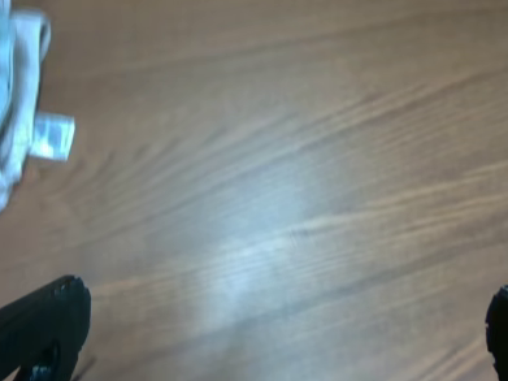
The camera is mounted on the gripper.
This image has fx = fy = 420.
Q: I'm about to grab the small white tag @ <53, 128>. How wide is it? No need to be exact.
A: 4 centimetres wide.
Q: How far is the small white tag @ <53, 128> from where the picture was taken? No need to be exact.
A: It's roughly 41 centimetres from the lens.
